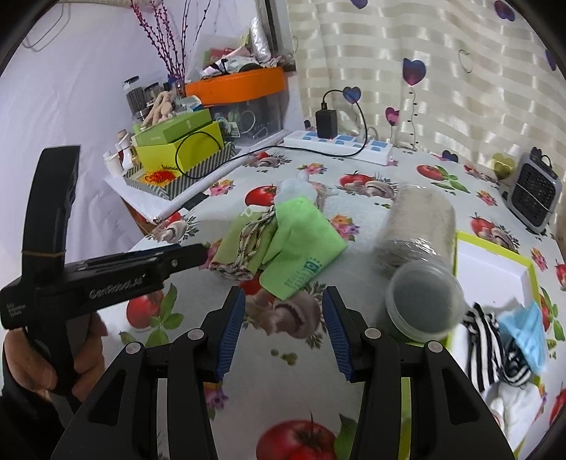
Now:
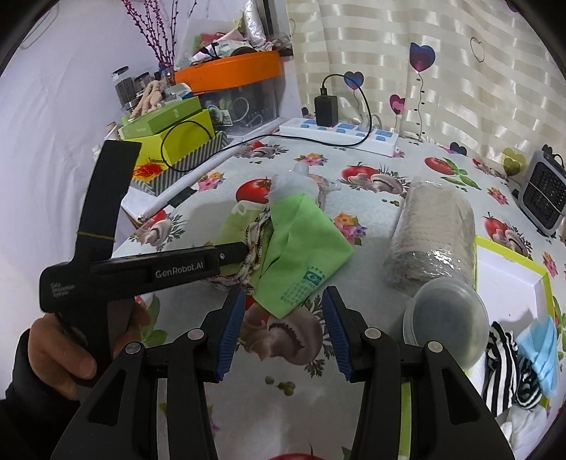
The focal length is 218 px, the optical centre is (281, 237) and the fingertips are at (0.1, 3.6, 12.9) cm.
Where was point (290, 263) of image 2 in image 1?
[291, 255]
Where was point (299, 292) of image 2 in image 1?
[300, 278]
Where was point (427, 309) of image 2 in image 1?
[405, 287]
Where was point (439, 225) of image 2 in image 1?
[421, 220]
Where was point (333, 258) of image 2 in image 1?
[329, 250]
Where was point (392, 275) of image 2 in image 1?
[378, 262]
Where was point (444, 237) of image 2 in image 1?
[424, 230]
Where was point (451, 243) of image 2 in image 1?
[430, 235]
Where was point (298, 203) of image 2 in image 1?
[298, 205]
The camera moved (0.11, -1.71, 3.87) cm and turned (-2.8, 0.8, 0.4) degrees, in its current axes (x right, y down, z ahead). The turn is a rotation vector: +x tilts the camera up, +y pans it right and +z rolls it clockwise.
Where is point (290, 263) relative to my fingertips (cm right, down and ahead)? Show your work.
Match in image 1: (291, 255)
Lens distortion: small
Without the rotation = (291, 255) rotated by (2.8, -0.8, -0.4) degrees = (288, 244)
Parallax in y = 244 − 263 = -19 px
Pixels from centre = 244 − 237 = 7 px
Depth = (focal length × move down − pixels from centre × move ahead) / parallax = (218 × (-1.71) − 7 × 3.87) / (-19) = (-372.78 − 27.09) / (-19) = -399.87 / (-19) = 21.0 cm
Right of the camera = (x − centre x) × depth / focal length = (290 − 281) × 21.0 / 218 = 0.9 cm
Down from the camera = (y − centre y) × depth / focal length = (263 − 237) × 21.0 / 218 = 2.5 cm
Offset = (right, down, depth) − fingertips = (0.9, 2.5, 21.0) − (0.1, 3.6, 12.9) = (0.8, -1.1, 8.1) cm
Would closing now pinch that exact spot? no
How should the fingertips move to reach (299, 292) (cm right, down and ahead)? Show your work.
Match in image 1: (300, 278)
Lens distortion: small
Without the rotation = (300, 278) rotated by (2.8, -0.8, -0.4) degrees = (297, 267)
Parallax in y = 267 − 292 = -25 px
Pixels from centre = 267 − 237 = 30 px
Depth = (focal length × move down − pixels from centre × move ahead) / parallax = (218 × (-1.71) − 30 × 3.87) / (-25) = (-372.78 − 116.1) / (-25) = -488.88 / (-25) = 19.6 cm
Right of the camera ≈ 1.6 cm
Down from the camera ≈ 5.1 cm
Offset = (right, down, depth) − fingertips = (1.6, 5.1, 19.6) − (0.1, 3.6, 12.9) = (1.5, 1.5, 6.7) cm
Would closing now pinch that exact spot? no
